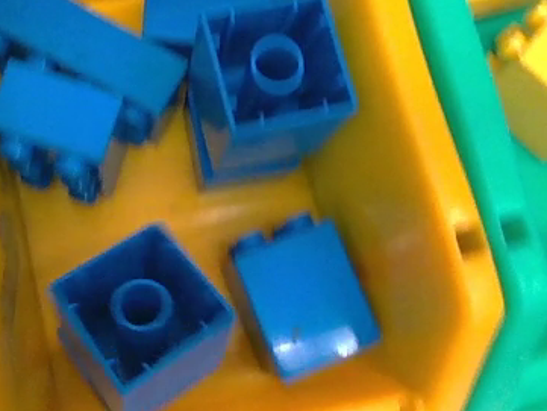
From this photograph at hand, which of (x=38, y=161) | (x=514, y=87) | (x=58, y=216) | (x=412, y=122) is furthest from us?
(x=514, y=87)

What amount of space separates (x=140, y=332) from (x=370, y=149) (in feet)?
0.250

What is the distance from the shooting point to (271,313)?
0.169 m

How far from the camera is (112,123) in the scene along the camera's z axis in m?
0.155

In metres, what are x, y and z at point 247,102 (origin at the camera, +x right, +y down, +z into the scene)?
(-0.007, -0.026, 0.154)

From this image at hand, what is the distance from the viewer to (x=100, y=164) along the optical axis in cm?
15.7

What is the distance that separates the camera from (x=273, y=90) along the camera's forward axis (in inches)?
5.81

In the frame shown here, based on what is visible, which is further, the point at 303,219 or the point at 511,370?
the point at 303,219

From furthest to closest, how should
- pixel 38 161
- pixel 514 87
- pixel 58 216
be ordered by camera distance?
pixel 514 87 > pixel 58 216 > pixel 38 161

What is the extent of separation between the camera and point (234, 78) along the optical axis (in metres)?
0.162

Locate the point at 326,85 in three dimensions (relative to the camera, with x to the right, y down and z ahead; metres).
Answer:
(0.013, -0.030, 0.154)

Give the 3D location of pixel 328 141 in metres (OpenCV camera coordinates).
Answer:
(0.016, -0.019, 0.186)

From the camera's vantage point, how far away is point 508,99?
219 mm

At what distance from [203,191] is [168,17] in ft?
0.185

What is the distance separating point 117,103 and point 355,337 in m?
0.093

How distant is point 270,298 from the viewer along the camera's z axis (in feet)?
0.559

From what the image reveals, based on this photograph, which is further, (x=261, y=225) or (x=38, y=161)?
(x=261, y=225)

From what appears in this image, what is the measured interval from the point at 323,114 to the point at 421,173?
2.7 cm

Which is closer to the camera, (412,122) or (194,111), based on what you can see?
(412,122)

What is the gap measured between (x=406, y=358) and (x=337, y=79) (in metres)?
0.076

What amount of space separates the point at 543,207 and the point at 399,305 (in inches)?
3.79

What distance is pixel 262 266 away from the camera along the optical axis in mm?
172

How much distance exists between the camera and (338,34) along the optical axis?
16.4 cm
